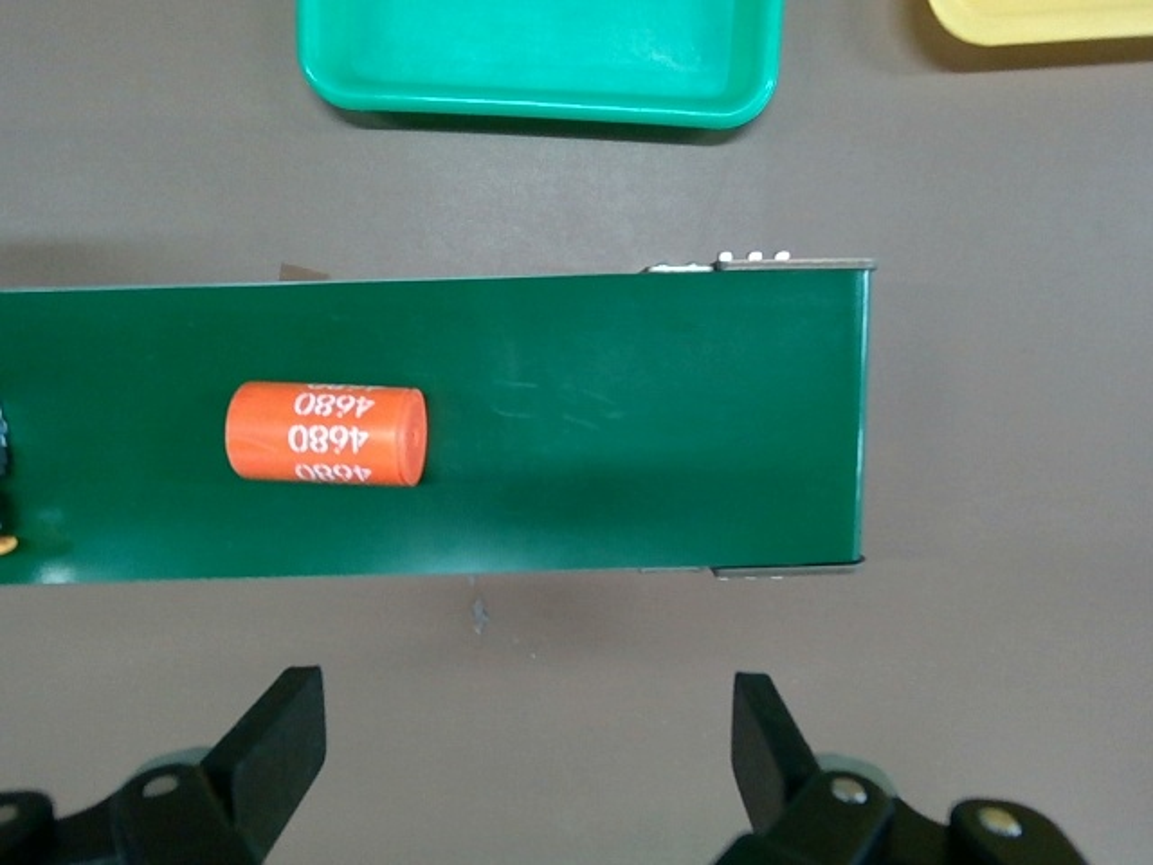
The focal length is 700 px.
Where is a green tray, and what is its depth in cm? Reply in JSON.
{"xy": [642, 418], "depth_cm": 34.7}
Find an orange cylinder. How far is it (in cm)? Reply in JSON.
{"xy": [310, 433], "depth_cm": 31.4}
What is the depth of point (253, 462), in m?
0.319
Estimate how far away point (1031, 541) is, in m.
0.431
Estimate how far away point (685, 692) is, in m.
0.444
